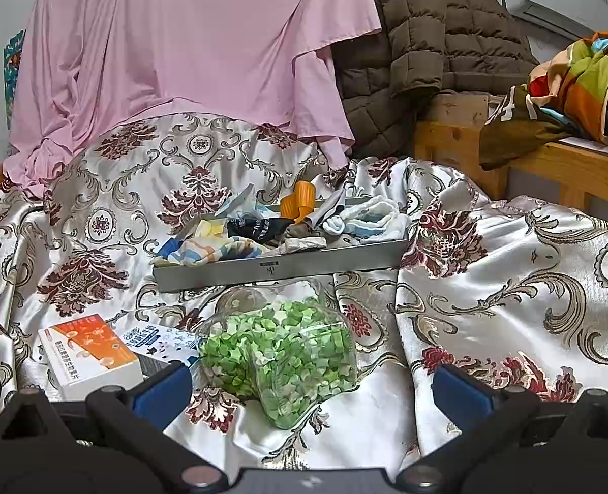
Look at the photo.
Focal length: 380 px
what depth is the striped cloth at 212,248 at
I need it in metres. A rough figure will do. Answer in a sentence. The z-distance from the camera to the striped cloth at 212,248 is 0.50m.
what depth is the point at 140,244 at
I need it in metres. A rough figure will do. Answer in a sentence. The z-distance from the camera to the point at 140,244 is 0.67m.
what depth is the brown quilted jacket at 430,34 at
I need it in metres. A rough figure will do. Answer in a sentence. The z-distance from the camera to the brown quilted jacket at 430,34 is 0.73m.
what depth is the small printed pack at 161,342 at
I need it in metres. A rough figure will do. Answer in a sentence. The z-distance from the camera to the small printed pack at 161,342 is 0.37m.
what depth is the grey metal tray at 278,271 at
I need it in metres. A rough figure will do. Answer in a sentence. The z-distance from the camera to the grey metal tray at 278,271 is 0.51m.
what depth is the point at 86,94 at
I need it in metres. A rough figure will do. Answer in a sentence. The z-distance from the camera to the point at 86,94 is 1.04m.
